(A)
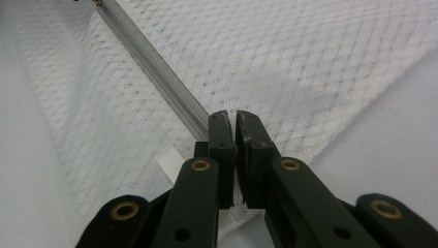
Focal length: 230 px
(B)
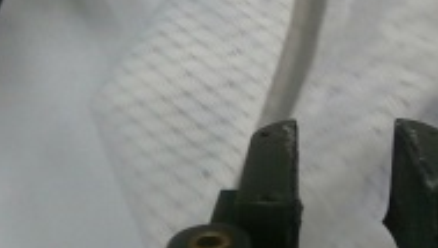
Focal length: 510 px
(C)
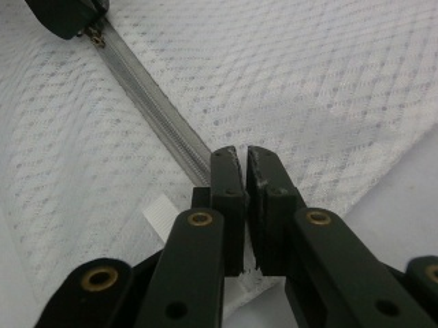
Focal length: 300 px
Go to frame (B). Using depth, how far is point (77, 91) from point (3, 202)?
about 5.5 centimetres
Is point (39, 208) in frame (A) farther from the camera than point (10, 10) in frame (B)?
no
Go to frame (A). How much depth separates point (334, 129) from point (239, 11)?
about 4.8 centimetres
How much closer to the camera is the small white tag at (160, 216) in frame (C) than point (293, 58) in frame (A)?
4.2 centimetres
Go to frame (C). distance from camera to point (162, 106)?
about 12.7 centimetres
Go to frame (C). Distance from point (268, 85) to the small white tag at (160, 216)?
about 7.7 centimetres
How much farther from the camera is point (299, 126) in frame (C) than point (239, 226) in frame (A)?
3.0 centimetres
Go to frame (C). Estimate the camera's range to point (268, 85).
about 13.1 centimetres
